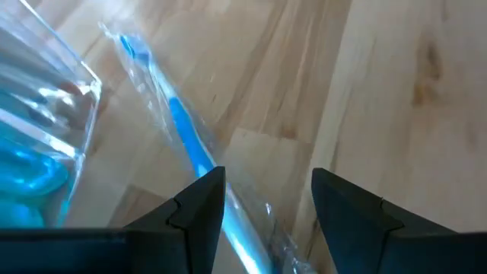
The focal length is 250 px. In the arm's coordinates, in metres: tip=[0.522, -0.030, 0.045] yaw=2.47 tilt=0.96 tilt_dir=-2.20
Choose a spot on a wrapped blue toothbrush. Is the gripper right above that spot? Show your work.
Wrapped blue toothbrush: pixel (186, 148)
Going straight down, the gripper lands at: (267, 194)
Gap right in the picture ≈ -0.043 m
Gap up in the picture ≈ 0.025 m
Picture right, in the arm's axes = (cos(yaw), sin(yaw)) = (cos(2.47), sin(2.47)) = (-0.783, 0.622)
Picture up, in the arm's axes = (-sin(yaw), cos(yaw)) = (-0.622, -0.783)
Move = gap right · picture right + gap up · picture up = -0.043 · (-0.783, 0.622) + 0.025 · (-0.622, -0.783) = (0.018, -0.046) m
New position = tip + move = (0.522, -0.030) + (0.018, -0.046) = (0.540, -0.076) m
Length of the move = √(0.018² + (-0.046)²) = 0.049 m
Lined up (within 0.02 m)? 0.049 ≥ 0.02, so no
